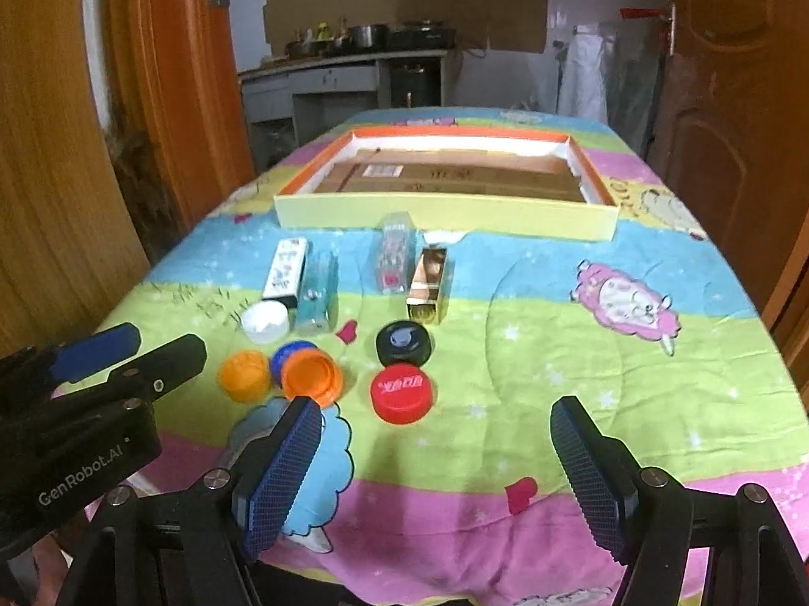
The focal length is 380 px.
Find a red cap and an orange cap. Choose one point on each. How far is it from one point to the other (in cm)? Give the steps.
Red cap: at (399, 391), depth: about 17.6 cm
Orange cap: at (311, 374), depth: about 17.8 cm
Difference across the image: about 4.5 cm
Depth difference = 17.8 - 17.6 = 0.2 cm
Straight-line distance = sqrt(difference across the image^2 + depth difference^2) = sqrt(4.5^2 + 0.2^2) = 4.5 cm
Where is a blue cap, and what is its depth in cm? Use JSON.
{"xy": [287, 350], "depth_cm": 19.6}
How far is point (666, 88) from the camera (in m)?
0.914
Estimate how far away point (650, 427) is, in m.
0.164
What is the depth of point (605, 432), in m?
0.164
